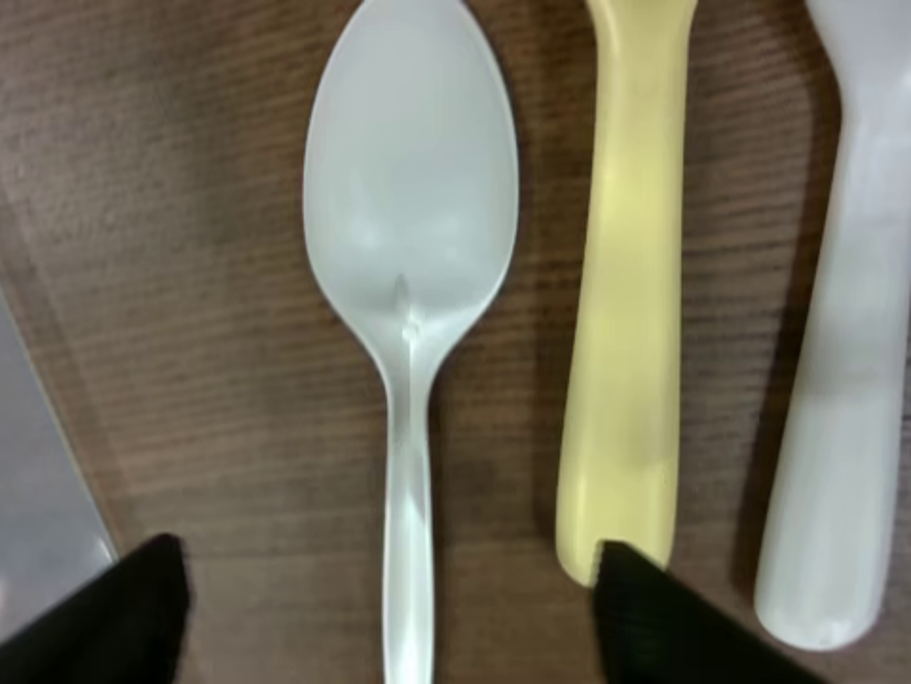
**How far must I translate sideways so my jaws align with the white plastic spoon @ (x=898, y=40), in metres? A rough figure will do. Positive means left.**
-0.07

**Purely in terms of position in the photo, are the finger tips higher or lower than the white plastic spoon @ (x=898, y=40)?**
lower

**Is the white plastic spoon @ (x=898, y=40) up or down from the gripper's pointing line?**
up

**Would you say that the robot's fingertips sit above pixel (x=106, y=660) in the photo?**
yes

